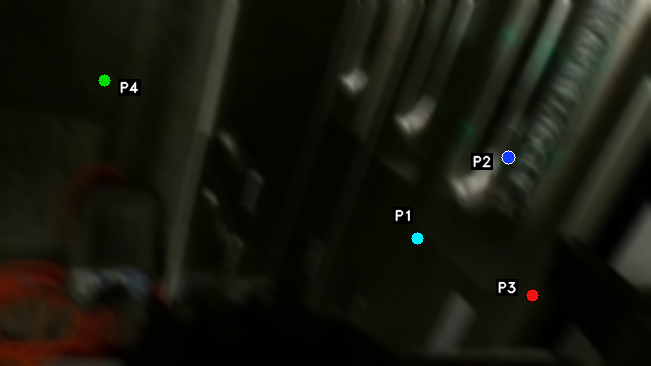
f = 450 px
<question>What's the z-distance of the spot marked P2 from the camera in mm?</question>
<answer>177 millimetres.</answer>
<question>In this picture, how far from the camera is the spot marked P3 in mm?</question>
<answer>167 millimetres.</answer>
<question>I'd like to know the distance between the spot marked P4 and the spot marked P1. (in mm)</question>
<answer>862 millimetres.</answer>
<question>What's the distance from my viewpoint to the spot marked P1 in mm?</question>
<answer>225 millimetres.</answer>
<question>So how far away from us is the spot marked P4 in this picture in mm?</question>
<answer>907 millimetres.</answer>
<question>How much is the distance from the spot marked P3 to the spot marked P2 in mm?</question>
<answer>54 millimetres.</answer>
